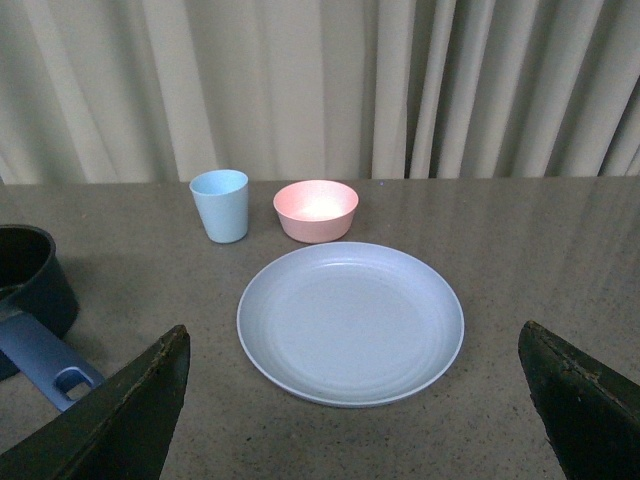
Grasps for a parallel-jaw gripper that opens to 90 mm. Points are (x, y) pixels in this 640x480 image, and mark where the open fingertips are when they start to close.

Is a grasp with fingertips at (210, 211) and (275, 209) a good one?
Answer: No

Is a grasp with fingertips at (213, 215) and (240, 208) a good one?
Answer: No

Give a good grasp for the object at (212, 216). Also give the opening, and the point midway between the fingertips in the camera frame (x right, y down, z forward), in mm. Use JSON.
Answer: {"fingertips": [[193, 219], [259, 204]], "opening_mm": 87, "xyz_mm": [-120, -42, 512]}

